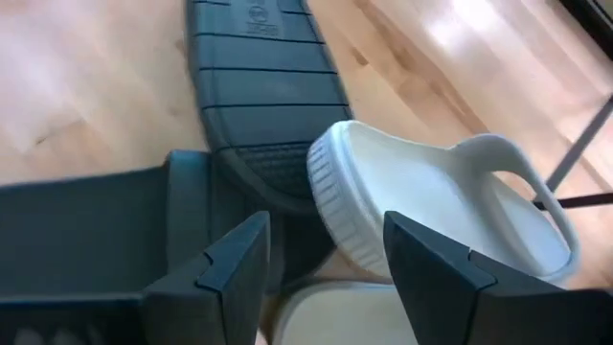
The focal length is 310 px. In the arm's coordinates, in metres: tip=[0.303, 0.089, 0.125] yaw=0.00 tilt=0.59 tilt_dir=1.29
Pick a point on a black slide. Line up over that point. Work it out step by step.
Black slide: at (271, 95)
Going straight down, the gripper lands at: (295, 230)
Gap right in the picture ≈ -0.019 m
Gap up in the picture ≈ 0.077 m
Picture right, in the arm's axes = (cos(yaw), sin(yaw)) = (cos(0.00), sin(0.00)) = (1.000, 0.000)
Picture up, in the arm's axes = (-sin(yaw), cos(yaw)) = (0.000, 1.000)
Move = gap right * picture right + gap up * picture up = -0.019 * (1.000, 0.000) + 0.077 * (0.000, 1.000) = (-0.019, 0.077) m
Goal = tip + move = (0.303, 0.089) + (-0.019, 0.077) = (0.284, 0.166) m
Distance to move = sqrt((-0.019)^2 + 0.077^2) = 0.079 m
Lined up before the move (within 0.02 m)? 0.079 >= 0.02, so no
